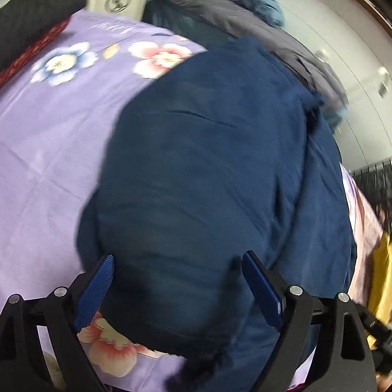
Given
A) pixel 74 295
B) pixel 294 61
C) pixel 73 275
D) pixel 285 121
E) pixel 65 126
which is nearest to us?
pixel 74 295

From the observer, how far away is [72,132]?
209 mm

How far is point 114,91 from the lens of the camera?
251mm

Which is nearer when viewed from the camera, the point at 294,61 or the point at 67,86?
the point at 67,86

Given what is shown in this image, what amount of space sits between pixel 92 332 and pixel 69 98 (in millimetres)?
330

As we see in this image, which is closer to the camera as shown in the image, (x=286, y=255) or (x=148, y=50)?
(x=286, y=255)

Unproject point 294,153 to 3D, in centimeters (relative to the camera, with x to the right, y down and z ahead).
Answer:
(15.7, -6.7, 26.2)

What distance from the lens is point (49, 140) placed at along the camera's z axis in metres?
0.19

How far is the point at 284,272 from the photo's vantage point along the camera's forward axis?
0.20 meters

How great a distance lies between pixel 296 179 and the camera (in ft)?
0.82

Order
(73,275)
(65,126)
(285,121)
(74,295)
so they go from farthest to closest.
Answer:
(285,121)
(65,126)
(73,275)
(74,295)

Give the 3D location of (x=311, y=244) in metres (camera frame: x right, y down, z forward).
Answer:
(0.165, 0.067, 0.222)

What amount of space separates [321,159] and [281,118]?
0.11 metres

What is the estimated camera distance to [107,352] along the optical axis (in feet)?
0.43

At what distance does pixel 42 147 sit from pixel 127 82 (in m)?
0.18

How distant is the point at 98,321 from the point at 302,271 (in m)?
0.26

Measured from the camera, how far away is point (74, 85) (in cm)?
22.1

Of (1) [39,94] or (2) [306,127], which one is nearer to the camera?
(1) [39,94]

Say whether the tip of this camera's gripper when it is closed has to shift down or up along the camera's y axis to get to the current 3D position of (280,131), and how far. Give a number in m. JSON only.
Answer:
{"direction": "up", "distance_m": 0.139}

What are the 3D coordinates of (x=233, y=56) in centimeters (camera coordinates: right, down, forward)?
(7.2, -24.5, 25.6)

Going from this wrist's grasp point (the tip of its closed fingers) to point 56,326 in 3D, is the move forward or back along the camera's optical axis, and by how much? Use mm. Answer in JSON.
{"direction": "back", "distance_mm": 89}

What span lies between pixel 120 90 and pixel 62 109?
0.10 meters

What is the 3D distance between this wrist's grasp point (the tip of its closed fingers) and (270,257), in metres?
0.13

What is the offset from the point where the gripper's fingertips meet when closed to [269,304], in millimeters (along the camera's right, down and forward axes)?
(51, 17, -51)

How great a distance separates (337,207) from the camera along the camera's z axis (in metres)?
0.27

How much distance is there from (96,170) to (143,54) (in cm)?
27.6

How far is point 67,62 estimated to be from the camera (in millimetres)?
223
